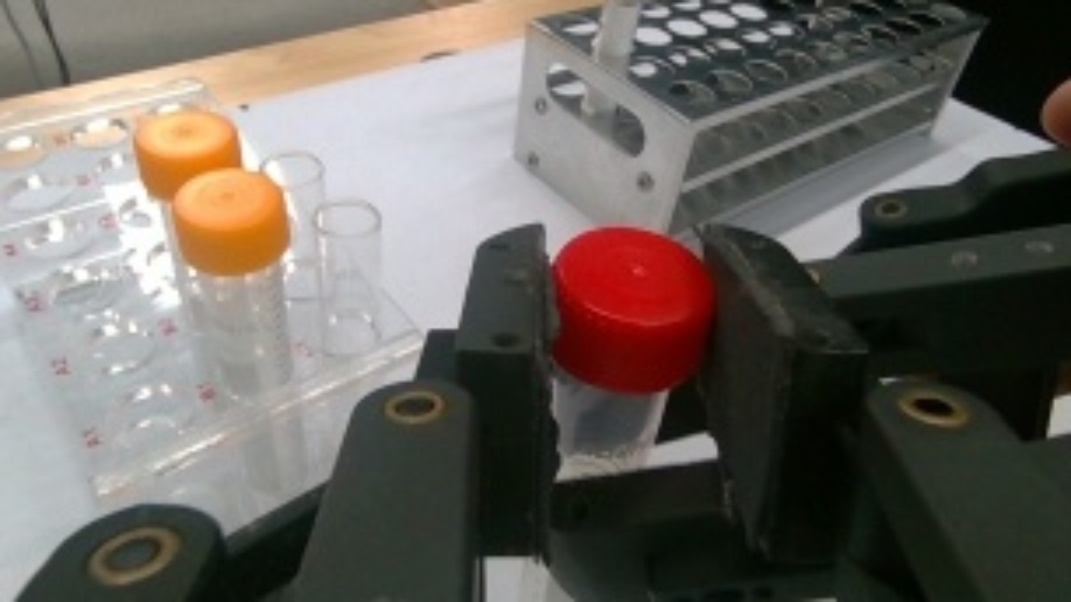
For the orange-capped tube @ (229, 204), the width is 1.9 centimeters.
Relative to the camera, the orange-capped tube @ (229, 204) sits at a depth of 14.2 centimeters.
